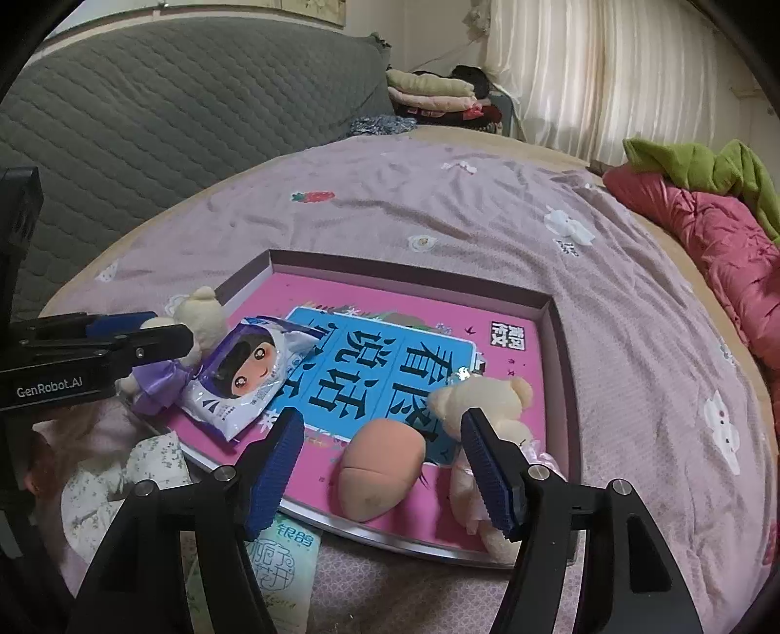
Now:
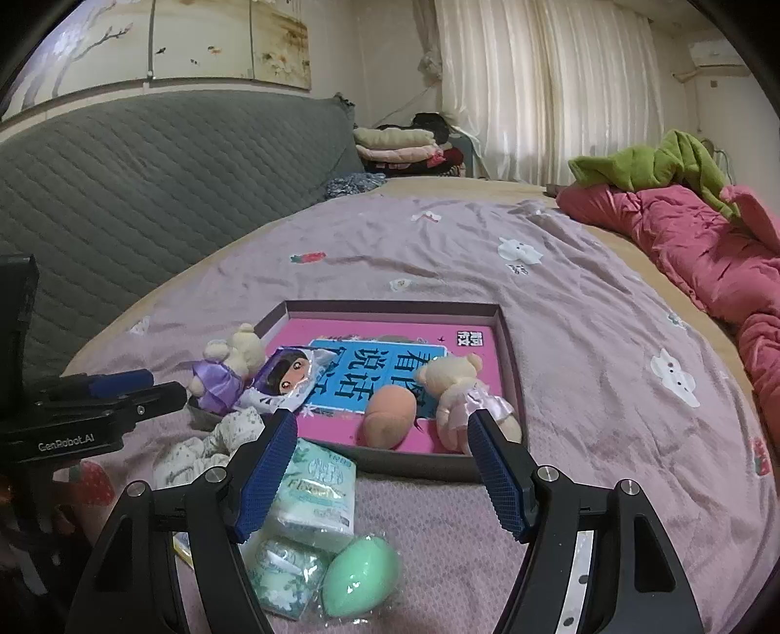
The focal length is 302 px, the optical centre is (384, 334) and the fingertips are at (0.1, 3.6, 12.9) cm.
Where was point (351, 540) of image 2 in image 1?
out of view
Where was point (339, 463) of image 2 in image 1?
[292, 542]
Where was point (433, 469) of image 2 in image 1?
[434, 556]
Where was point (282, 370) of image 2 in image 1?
[238, 358]
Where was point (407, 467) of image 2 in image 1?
[397, 548]
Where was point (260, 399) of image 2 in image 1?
[203, 402]
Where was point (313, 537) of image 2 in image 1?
out of view
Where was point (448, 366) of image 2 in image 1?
[484, 396]
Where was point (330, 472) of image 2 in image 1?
[276, 563]
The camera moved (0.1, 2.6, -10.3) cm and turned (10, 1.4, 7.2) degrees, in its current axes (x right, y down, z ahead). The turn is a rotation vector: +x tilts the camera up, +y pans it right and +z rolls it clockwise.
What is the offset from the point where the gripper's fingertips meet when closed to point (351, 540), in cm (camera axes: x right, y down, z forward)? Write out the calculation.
In image 1: out of view, so can't triangulate
Depth ≈ 13.9 cm
Right of the camera ≈ -1.8 cm
Down from the camera ≈ 11.4 cm
Offset = (right, down, depth) - fingertips = (-1.8, 11.4, 13.9) - (0.1, 3.6, 12.9) = (-1.9, 7.8, 1.0) cm
Between the fingers? no
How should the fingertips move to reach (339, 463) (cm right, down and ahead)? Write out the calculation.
In image 1: (292, 542)
Lens distortion: too large to triangulate
Depth ≈ 19.0 cm
Right of the camera ≈ -3.1 cm
Down from the camera ≈ 8.7 cm
Offset = (right, down, depth) - fingertips = (-3.1, 8.7, 19.0) - (0.1, 3.6, 12.9) = (-3.2, 5.1, 6.1) cm
Between the fingers? no
